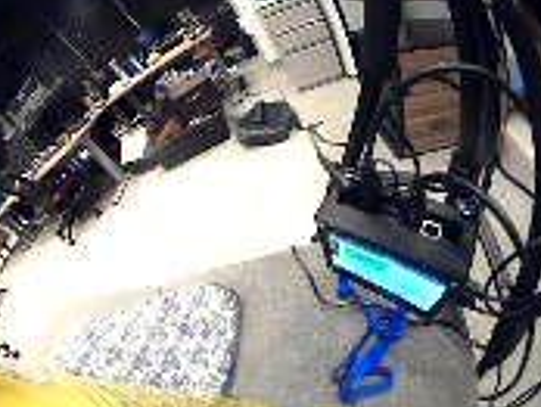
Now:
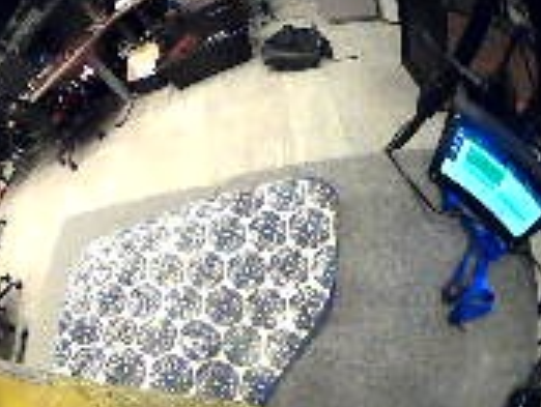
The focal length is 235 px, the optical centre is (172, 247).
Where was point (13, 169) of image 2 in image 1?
[17, 239]
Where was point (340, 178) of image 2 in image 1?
[246, 279]
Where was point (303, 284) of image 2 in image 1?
[206, 371]
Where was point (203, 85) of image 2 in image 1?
[188, 165]
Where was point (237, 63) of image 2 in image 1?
[217, 143]
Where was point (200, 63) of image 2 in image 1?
[184, 146]
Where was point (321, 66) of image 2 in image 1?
[291, 138]
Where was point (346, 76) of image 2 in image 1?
[313, 144]
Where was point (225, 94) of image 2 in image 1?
[205, 175]
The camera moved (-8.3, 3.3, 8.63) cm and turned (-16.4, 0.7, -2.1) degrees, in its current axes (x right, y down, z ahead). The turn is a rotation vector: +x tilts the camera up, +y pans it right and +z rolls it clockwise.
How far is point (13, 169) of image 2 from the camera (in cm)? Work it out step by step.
In image 1: (17, 239)
Lens distortion: too large to triangulate
Depth by eye: about 326.8 cm
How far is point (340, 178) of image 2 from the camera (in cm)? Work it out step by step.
In image 1: (246, 279)
Lens distortion: too large to triangulate
Depth by eye: about 21.0 cm
